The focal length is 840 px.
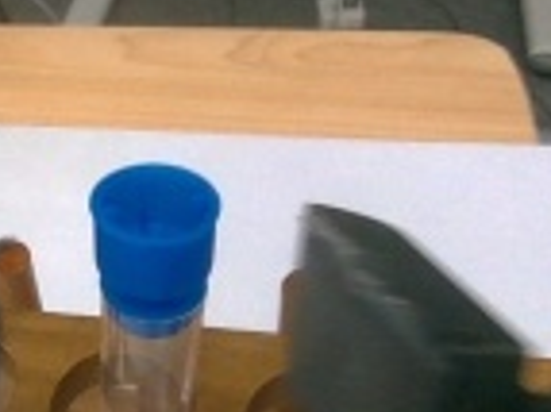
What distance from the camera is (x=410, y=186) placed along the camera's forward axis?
0.297 meters

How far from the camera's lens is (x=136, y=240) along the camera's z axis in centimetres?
9.7

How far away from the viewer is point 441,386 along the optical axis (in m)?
0.072

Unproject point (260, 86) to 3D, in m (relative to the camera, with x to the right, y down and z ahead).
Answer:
(-0.008, -0.050, 0.364)

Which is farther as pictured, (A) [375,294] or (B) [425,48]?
(B) [425,48]

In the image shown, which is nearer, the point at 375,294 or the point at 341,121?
the point at 375,294

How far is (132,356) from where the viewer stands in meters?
0.116

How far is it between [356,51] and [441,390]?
32.3 centimetres

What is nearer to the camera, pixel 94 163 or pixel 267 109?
pixel 94 163

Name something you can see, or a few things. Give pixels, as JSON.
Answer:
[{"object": "clear blue-capped tube", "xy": [152, 309]}]

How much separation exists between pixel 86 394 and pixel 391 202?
17.2 centimetres

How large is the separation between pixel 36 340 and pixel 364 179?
17.8 cm

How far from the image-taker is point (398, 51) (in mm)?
384

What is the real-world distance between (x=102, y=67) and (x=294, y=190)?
128 mm

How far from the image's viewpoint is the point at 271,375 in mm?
138

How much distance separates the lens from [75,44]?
38.4 centimetres

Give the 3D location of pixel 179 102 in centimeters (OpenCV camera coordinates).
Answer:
(-4.1, -4.4, 35.6)

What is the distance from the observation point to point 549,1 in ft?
4.940
